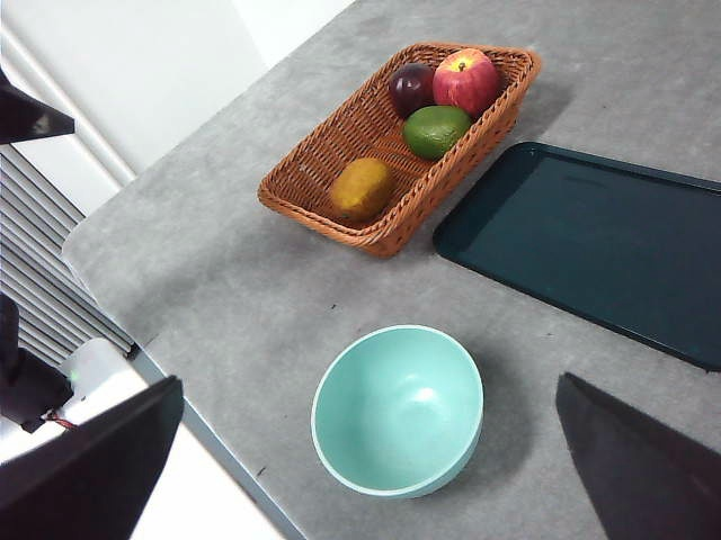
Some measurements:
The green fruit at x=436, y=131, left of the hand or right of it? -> From what I can see, right.
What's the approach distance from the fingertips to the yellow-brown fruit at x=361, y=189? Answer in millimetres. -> Something like 394 millimetres.
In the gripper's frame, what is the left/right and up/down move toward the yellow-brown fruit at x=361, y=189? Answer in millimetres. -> You'd move 9 millimetres to the left and 37 millimetres down.
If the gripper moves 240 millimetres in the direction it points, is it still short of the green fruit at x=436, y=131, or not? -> yes
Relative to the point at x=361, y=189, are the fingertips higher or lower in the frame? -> The fingertips are lower in the frame.
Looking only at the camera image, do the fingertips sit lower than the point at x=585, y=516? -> No.
